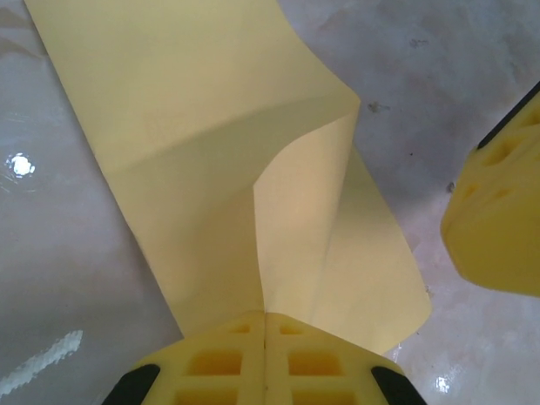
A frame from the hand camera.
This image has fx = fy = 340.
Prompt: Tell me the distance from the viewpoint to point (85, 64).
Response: 111 mm.

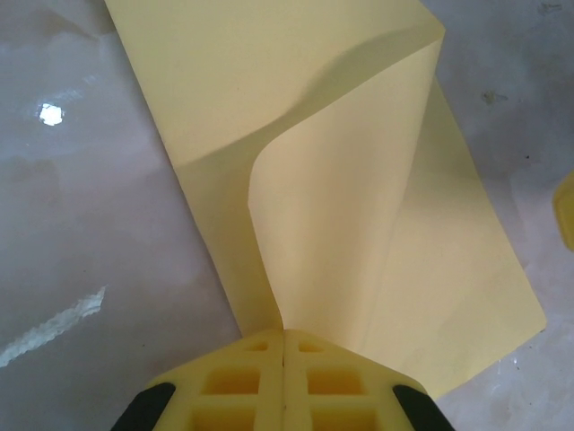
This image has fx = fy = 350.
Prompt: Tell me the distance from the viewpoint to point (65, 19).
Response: 87 mm.

